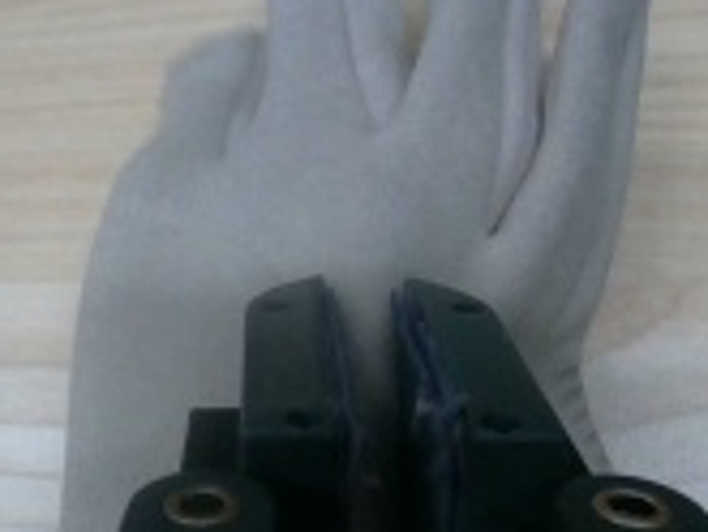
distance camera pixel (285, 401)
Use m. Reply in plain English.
Seen from the camera, pixel (285, 401) lies at a depth of 0.081 metres.
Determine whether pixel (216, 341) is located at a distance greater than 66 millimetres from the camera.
Yep
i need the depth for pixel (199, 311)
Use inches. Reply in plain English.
The z-distance from the camera to pixel (199, 311) is 5.9 inches.
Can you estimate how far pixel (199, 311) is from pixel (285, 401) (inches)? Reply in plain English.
The actual distance between pixel (285, 401) and pixel (199, 311) is close to 2.8 inches.
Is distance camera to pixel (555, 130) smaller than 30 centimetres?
Yep
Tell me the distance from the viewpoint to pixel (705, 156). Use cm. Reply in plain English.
The estimated depth of pixel (705, 156) from the camera is 18.6 centimetres.
